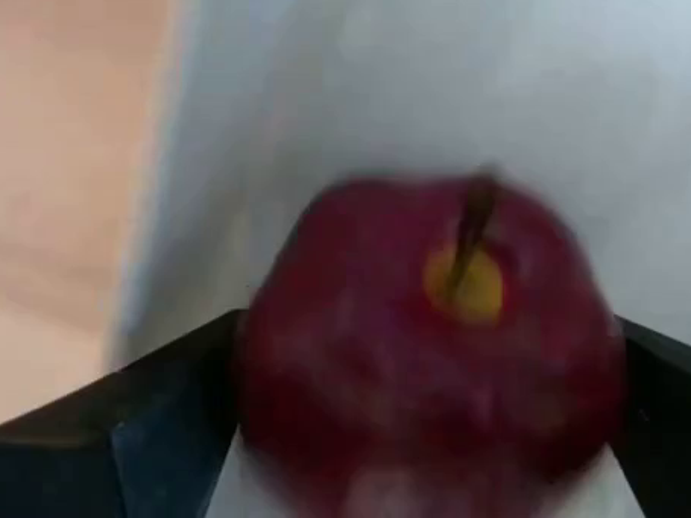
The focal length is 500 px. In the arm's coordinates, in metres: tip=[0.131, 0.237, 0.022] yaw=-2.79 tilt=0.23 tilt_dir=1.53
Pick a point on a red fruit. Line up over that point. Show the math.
Red fruit: pixel (433, 344)
Where the gripper would land: (418, 329)
Offset right in the image ≈ 0.001 m
Offset up in the image ≈ 0.021 m, ignoring height (the point only appears below the landing spot because of the viewpoint)
Image right, in the arm's axes = (cos(yaw), sin(yaw)) = (cos(-2.79), sin(-2.79)) = (-0.939, -0.344)
Image up, in the arm's axes = (-sin(yaw), cos(yaw)) = (0.344, -0.939)
Move = offset right · image right + offset up · image up = 0.001 · (-0.939, -0.344) + 0.021 · (0.344, -0.939) = (0.006, -0.020) m
Target = tip + move = (0.131, 0.237) + (0.006, -0.020) = (0.137, 0.217) m
Distance to move = √(0.006² + (-0.020)²) = 0.021 m
Lined up to begin with (within 0.02 m)? 0.021 ≥ 0.02, so no
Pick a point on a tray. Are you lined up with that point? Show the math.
Tray: pixel (339, 76)
Where the gripper would land: (418, 329)
Offset right in the image ≈ -0.022 m
Offset up in the image ≈ 0.045 m
Image right, in the arm's axes = (cos(yaw), sin(yaw)) = (cos(-2.79), sin(-2.79)) = (-0.939, -0.344)
Image up, in the arm's axes = (-sin(yaw), cos(yaw)) = (0.344, -0.939)
Move = offset right · image right + offset up · image up = -0.022 · (-0.939, -0.344) + 0.045 · (0.344, -0.939) = (0.036, -0.035) m
Target = tip + move = (0.131, 0.237) + (0.036, -0.035) = (0.167, 0.202) m
Distance to move = √(0.036² + (-0.035)²) = 0.050 m
Lined up (within 0.02 m)? 0.050 ≥ 0.02, so no
